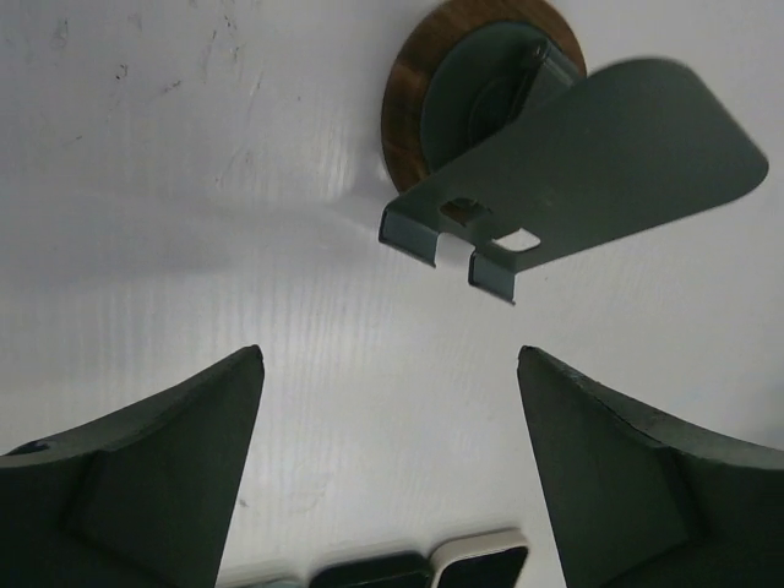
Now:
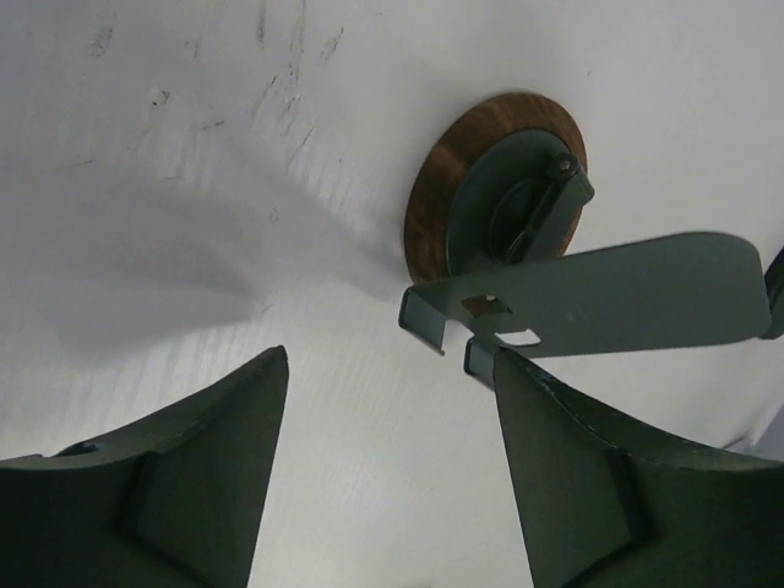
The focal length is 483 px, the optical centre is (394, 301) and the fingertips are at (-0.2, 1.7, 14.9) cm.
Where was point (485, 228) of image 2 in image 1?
[464, 136]
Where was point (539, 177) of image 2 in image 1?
[514, 72]
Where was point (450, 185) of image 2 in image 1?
[413, 99]
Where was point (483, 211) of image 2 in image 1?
[456, 118]
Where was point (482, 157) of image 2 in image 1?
[442, 63]
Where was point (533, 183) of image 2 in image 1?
[509, 80]
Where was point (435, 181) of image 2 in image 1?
[397, 98]
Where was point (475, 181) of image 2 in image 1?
[442, 90]
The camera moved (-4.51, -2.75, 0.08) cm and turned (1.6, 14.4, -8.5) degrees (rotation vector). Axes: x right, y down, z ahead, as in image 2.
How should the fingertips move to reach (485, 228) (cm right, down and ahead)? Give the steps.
In image 1: (464, 136)
Lens distortion: small
Corrected for the turn = (464, 136) rotated by (-1.6, -14.4, 8.5) degrees = (365, 156)
Shift in x = 365 − 485 = -120 px
Pixels from centre = 365 − 394 = -29 px
Depth = (focal length × move right − pixels from centre × move ahead) ÷ shift = (483 × (-4.51) − (-29) × 0.08) ÷ (-120) = (-2178.33 − (-2.32)) ÷ (-120) = -2176.01 ÷ (-120) = 18.1 cm
Right of the camera = (x − centre x) × depth ÷ focal length = (485 − 394) × 18.1 ÷ 483 = 3.4 cm
Down from the camera = (y − centre y) × depth ÷ focal length = (228 − 301) × 18.1 ÷ 483 = -2.7 cm
Offset = (right, down, depth) − fingertips = (3.4, -2.7, 18.1) − (-0.2, 1.7, 14.9) = (3.6, -4.4, 3.2) cm
Would closing now pinch that exact spot? no
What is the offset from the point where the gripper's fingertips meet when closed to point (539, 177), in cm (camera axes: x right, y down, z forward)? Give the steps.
In image 1: (514, 72)
Lens distortion: small
Corrected for the turn = (514, 72) rotated by (-1.6, -14.4, 8.5) degrees = (420, 107)
Shift in x = 420 − 539 = -119 px
Pixels from centre = 420 − 394 = 26 px
Depth = (focal length × move right − pixels from centre × move ahead) ÷ shift = (483 × (-4.51) − 26 × 0.08) ÷ (-119) = (-2178.33 − 2.08) ÷ (-119) = -2180.41 ÷ (-119) = 18.3 cm
Right of the camera = (x − centre x) × depth ÷ focal length = (539 − 394) × 18.3 ÷ 483 = 5.5 cm
Down from the camera = (y − centre y) × depth ÷ focal length = (177 − 301) × 18.3 ÷ 483 = -4.7 cm
Offset = (right, down, depth) − fingertips = (5.5, -4.7, 18.3) − (-0.2, 1.7, 14.9) = (5.7, -6.4, 3.4) cm
Would closing now pinch that exact spot? no
